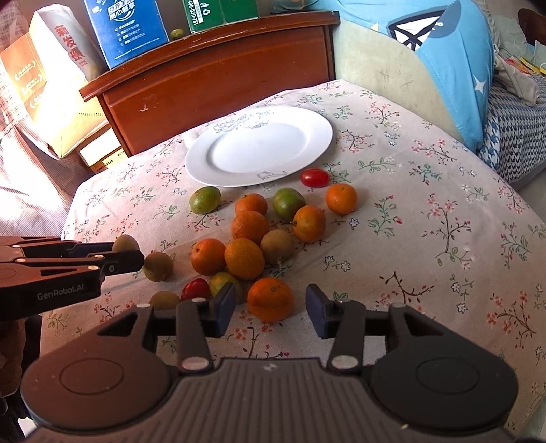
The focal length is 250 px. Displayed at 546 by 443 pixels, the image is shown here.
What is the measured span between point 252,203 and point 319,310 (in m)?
0.151

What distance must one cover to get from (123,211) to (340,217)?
277mm

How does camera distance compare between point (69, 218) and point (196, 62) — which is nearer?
point (69, 218)

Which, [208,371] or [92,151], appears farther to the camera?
[92,151]

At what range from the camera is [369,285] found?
184mm

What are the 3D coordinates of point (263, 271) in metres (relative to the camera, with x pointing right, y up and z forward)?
(-0.005, -0.036, 0.211)

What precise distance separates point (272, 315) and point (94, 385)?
0.434ft

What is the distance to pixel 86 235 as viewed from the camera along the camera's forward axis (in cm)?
28.9

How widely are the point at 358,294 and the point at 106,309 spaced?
23.2cm

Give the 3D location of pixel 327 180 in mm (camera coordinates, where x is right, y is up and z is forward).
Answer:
(60, 50, 255)

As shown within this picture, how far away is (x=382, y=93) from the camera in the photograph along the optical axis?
369 mm

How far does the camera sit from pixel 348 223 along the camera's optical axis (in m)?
0.227

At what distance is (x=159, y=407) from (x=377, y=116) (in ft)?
1.329

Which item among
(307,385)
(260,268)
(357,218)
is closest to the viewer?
(307,385)

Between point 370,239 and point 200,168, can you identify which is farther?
point 200,168

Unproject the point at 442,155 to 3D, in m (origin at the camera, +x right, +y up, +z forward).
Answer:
(0.215, 0.092, 0.254)

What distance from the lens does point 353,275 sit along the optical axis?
19.3 cm

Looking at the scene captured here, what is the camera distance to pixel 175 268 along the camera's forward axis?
0.753 feet

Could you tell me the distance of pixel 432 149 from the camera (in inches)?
10.38

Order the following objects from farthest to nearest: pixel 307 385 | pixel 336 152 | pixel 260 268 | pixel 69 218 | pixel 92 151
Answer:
pixel 92 151, pixel 69 218, pixel 336 152, pixel 260 268, pixel 307 385

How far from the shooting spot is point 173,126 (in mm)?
425

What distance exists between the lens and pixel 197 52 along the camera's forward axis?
13.49 inches

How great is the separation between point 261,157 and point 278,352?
23.3 centimetres
